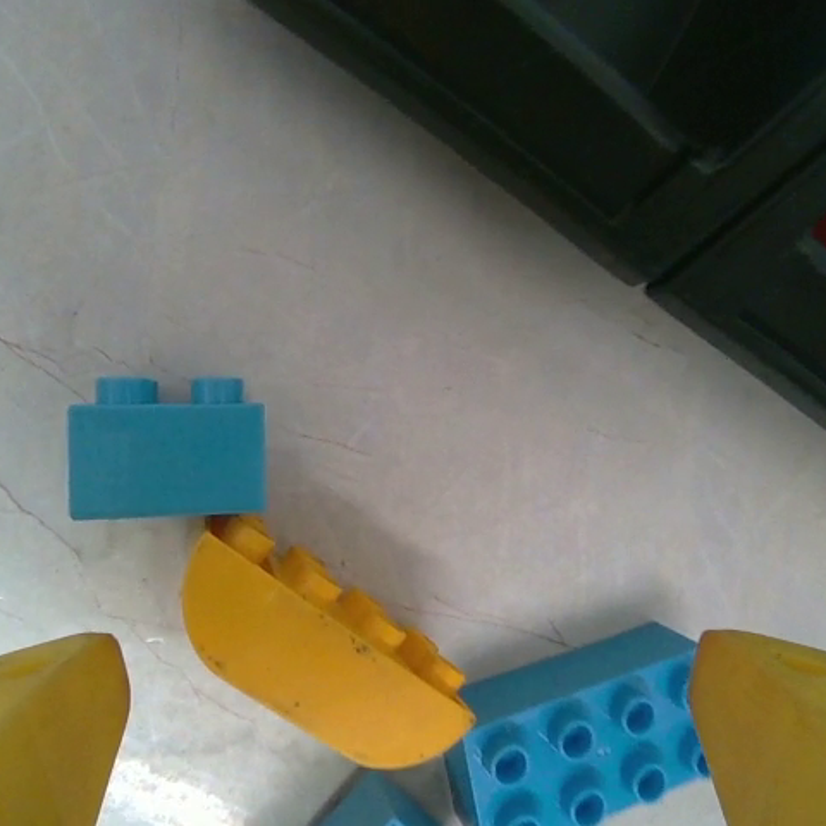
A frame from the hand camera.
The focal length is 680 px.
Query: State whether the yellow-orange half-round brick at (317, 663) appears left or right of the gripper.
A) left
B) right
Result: A)
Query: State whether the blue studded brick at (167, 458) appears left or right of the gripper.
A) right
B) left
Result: B)
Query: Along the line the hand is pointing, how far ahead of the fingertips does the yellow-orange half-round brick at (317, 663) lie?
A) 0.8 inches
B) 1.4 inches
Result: A)
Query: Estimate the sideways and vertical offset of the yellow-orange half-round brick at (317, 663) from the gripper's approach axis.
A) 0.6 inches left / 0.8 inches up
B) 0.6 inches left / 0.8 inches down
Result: B)
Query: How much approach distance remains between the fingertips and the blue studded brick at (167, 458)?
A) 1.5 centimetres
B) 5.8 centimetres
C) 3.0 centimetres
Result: C)
